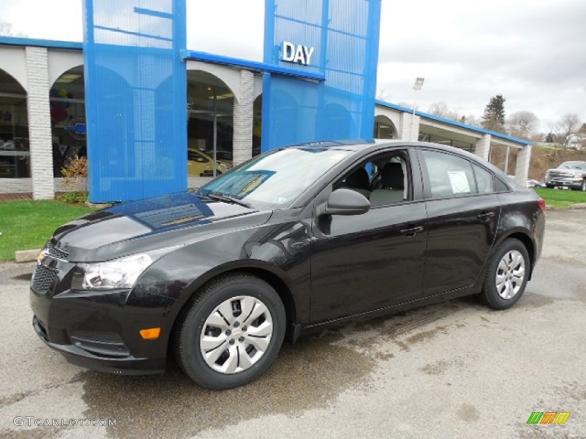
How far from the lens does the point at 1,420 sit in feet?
8.32

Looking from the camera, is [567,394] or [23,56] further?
[23,56]

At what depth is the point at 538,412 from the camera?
2758mm

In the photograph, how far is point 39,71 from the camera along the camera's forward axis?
1038 cm

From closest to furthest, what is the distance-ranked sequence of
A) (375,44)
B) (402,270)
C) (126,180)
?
(402,270) → (126,180) → (375,44)

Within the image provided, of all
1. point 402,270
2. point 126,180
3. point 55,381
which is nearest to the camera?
point 55,381

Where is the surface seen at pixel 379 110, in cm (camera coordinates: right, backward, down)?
(360, -1895, -455)

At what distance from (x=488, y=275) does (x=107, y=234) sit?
3.37m

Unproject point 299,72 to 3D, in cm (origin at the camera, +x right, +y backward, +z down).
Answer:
(15, -1170, -377)

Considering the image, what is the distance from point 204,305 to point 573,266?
602 centimetres

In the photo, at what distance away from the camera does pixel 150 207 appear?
3414mm

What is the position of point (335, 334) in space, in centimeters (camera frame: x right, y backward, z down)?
(35, -382, 96)

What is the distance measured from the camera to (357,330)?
3.91 metres

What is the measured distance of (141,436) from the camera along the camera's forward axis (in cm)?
243

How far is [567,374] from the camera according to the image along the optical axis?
10.6 ft

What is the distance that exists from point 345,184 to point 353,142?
0.59 metres

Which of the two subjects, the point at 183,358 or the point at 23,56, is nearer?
the point at 183,358

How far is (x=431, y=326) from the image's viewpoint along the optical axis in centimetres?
406

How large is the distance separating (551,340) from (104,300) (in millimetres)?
3522

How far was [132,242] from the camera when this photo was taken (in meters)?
2.67

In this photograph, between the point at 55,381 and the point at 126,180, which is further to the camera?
the point at 126,180

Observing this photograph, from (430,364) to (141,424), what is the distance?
201 cm

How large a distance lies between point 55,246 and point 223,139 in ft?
46.2
